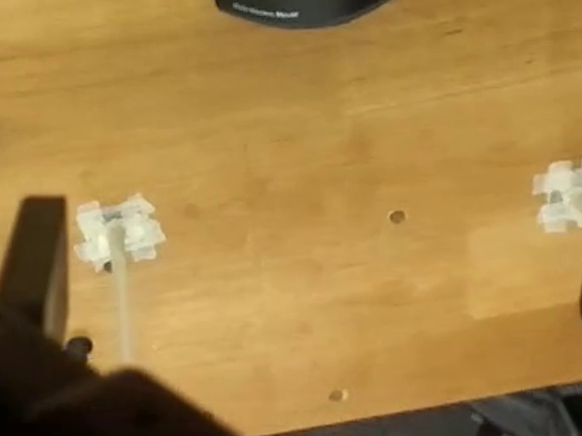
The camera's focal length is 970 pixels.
Question: Tell me how much more distant the point at (560,300) is than the point at (32,229).
Answer: Around 47.6 cm

Question: What's the distance from my viewpoint to the point at (113,103)?
Answer: Around 47.5 cm

Question: Guess how far the point at (179,229) is from the lens.
Answer: Around 52.7 cm

Question: Roughly how far is the point at (429,182) from the point at (336,305) in the actual scene?
Answer: Around 9.4 cm

Question: Distance of the point at (429,182) from the lens?
Answer: Around 54.4 cm

Question: Estimate the true distance between the point at (32,229) and the point at (179,229).
Answer: Around 38.8 cm

Question: Range to the point at (336,305)?
Answer: Around 58.3 cm

